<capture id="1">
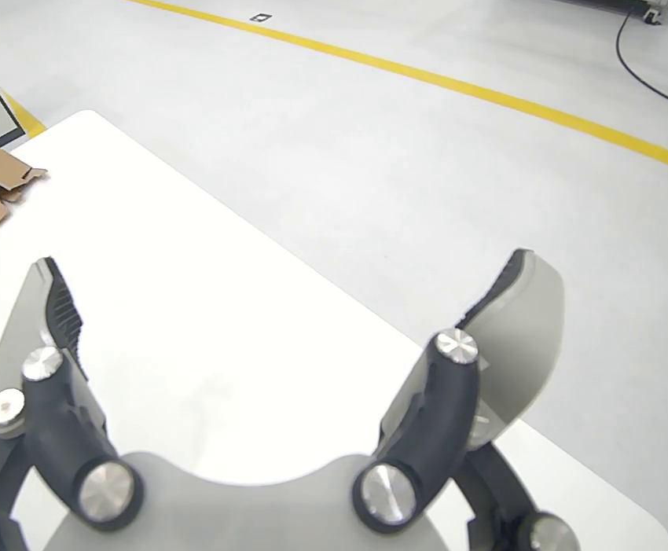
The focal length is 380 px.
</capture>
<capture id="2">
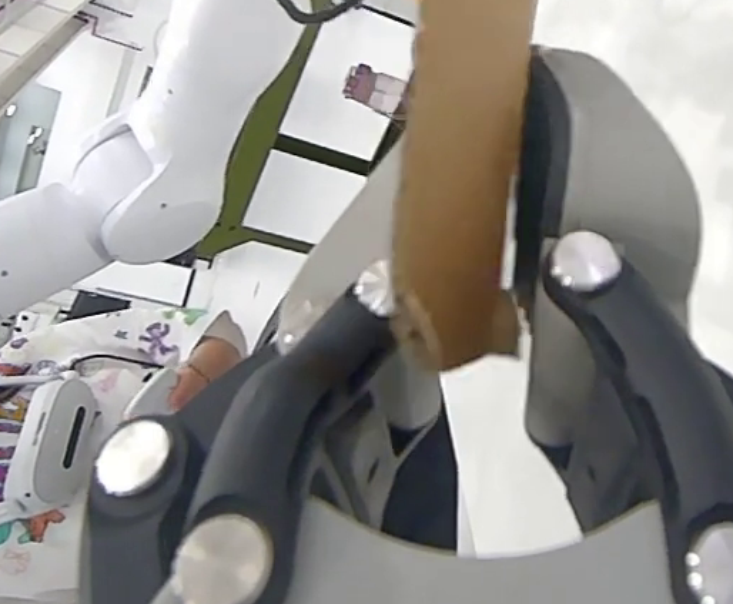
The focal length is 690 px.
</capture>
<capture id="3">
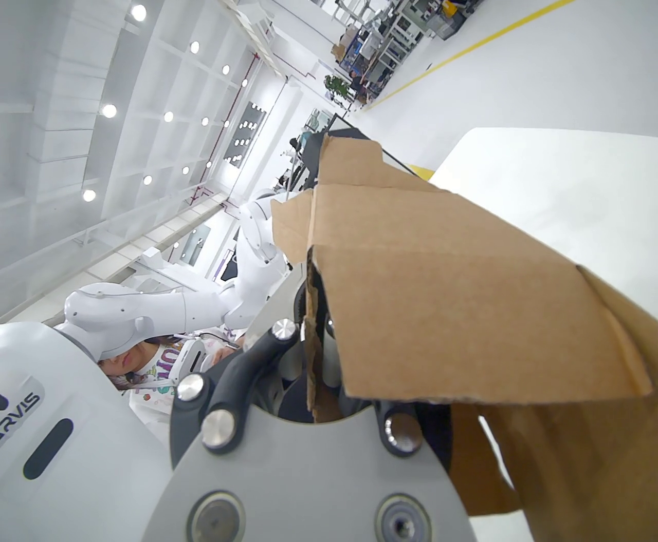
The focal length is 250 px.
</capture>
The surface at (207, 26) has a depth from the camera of 4.1 metres.
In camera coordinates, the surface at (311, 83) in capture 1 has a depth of 1.8 metres.
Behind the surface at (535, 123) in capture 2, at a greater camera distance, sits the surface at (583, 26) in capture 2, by 0.4 metres.
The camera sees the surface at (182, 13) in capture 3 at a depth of 3.6 metres.
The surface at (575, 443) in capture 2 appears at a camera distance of 0.1 metres.
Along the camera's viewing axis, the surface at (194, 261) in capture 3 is 5.7 metres out.
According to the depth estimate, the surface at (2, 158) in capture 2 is 6.0 metres from the camera.
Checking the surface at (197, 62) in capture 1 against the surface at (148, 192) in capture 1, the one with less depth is the surface at (148, 192) in capture 1.
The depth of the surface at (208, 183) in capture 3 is 6.1 metres.
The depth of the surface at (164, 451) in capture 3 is 0.4 metres.
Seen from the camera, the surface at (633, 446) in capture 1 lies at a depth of 1.0 metres.
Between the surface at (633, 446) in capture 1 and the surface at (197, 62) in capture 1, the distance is 2.3 metres.
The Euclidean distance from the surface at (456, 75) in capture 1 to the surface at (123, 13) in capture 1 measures 2.3 metres.
